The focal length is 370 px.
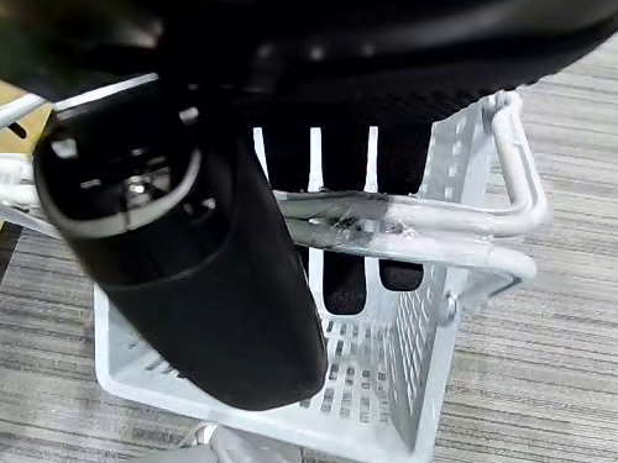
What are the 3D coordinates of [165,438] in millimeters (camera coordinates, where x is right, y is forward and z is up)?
(-217, 559, -313)

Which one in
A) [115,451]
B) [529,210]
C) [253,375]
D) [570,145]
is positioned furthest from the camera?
[570,145]

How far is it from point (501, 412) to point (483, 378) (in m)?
0.054

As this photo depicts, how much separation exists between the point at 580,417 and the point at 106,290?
720 mm

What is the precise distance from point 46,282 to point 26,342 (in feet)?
0.330

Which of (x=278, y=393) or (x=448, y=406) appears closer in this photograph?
(x=278, y=393)

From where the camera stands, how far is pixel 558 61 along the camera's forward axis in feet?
0.187

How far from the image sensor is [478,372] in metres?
0.581

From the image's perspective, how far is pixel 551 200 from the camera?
0.685m

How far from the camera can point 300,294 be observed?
0.269ft

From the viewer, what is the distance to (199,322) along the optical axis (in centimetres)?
6.8

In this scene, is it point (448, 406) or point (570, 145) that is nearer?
point (448, 406)

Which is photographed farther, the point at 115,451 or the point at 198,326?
the point at 115,451

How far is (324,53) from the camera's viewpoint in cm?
5.1

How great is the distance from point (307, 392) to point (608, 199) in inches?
31.93

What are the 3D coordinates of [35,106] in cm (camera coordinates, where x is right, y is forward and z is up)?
(-14.7, 20.6, 6.7)

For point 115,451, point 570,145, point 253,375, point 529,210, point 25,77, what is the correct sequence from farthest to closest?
1. point 570,145
2. point 115,451
3. point 529,210
4. point 253,375
5. point 25,77

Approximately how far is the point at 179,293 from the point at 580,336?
0.726 m

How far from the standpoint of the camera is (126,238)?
0.178ft

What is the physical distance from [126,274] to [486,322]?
2.143 feet

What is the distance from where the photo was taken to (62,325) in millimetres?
618

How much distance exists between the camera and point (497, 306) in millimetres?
617

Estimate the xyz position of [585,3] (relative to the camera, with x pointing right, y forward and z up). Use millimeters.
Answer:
(37, 49, 30)
